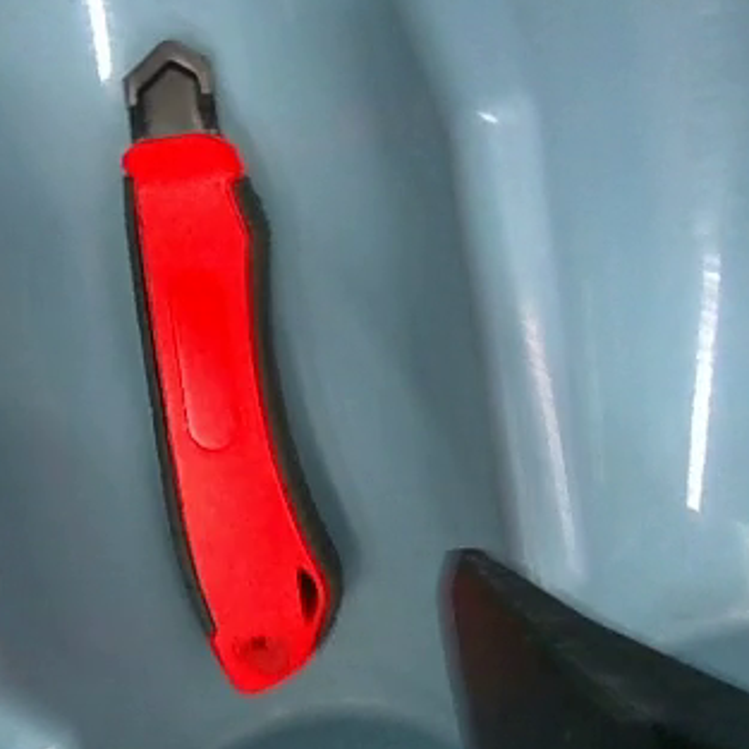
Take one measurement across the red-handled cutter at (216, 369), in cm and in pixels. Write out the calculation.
Actual span ≈ 15.2 cm
Endpoints: (148, 56), (284, 678)
Span in the image = sqrt((284 - 148)^2 + (678 - 56)^2) = 637 px
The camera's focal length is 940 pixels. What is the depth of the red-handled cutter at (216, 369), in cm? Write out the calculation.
Depth = focal length * actual span / span in the image = 940 * 15.2 / 637 = 22.4 cm
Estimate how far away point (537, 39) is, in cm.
20.1
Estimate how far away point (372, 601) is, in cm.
24.7
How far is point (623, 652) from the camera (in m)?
0.099
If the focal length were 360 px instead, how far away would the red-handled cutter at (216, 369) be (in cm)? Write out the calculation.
Depth = focal length * actual span / span in the image = 360 * 15.2 / 637 = 8.6 cm
